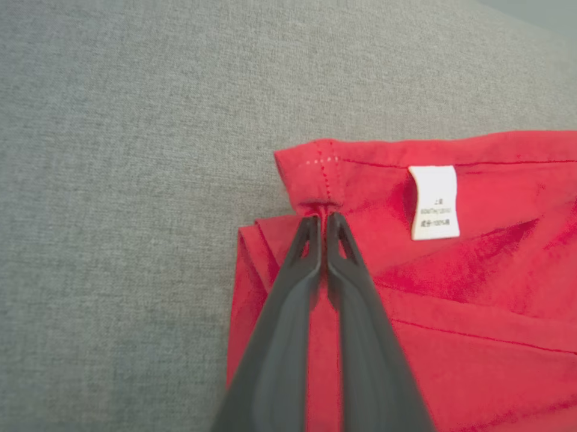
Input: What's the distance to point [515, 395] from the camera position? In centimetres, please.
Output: Maybe 14.4 cm.
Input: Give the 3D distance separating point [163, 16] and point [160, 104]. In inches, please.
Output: Around 2.5 in, point to point.
